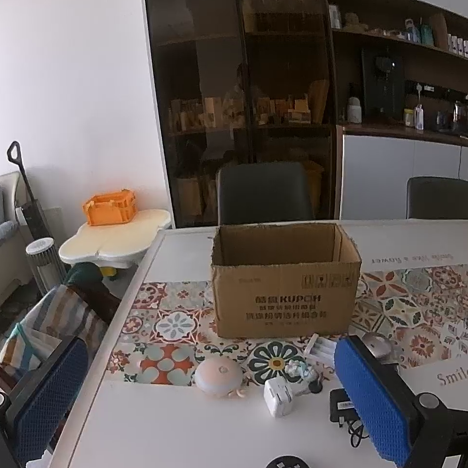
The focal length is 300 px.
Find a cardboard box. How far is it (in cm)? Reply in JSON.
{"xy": [280, 281], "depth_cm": 43.0}
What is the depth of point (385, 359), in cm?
39.5
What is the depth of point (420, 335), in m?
0.43
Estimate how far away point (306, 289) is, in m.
0.43
